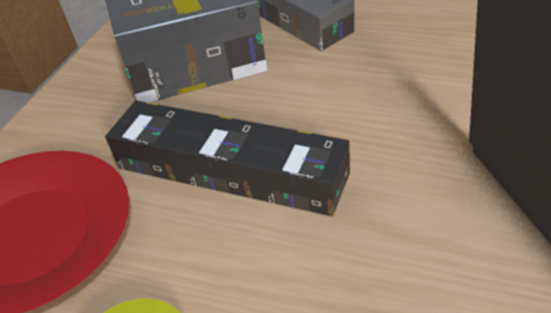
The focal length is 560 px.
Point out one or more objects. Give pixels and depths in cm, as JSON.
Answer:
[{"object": "plate", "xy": [16, 235], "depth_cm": 42.0}]

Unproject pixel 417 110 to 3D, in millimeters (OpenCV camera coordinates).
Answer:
(124, -40, 481)

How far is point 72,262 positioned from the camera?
389mm

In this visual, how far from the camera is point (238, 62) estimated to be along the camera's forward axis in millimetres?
525

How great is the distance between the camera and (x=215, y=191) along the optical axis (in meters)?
0.44

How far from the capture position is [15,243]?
41.4cm

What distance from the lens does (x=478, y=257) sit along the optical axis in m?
0.37

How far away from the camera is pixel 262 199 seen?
1.385 ft

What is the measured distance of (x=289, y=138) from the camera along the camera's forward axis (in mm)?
416

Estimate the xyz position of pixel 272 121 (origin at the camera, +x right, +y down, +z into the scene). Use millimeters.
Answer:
(-3, -31, 489)

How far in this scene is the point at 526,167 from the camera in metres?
0.36

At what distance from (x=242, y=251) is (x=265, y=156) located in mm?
70

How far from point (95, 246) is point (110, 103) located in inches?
6.92
